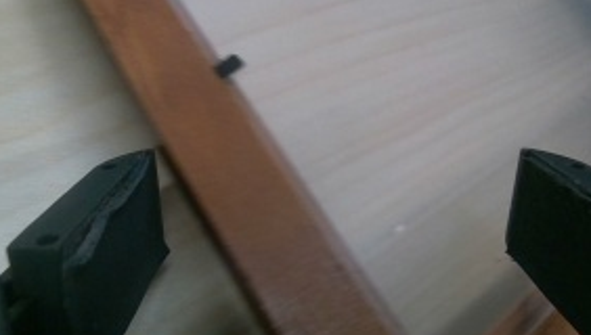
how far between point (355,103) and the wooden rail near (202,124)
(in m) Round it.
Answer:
0.08 m.
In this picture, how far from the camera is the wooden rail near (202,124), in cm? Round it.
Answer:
8 cm.
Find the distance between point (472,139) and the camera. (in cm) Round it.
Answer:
17 cm.
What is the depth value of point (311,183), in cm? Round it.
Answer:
13 cm.
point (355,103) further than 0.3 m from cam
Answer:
No.
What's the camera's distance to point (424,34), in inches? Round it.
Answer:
7 in.
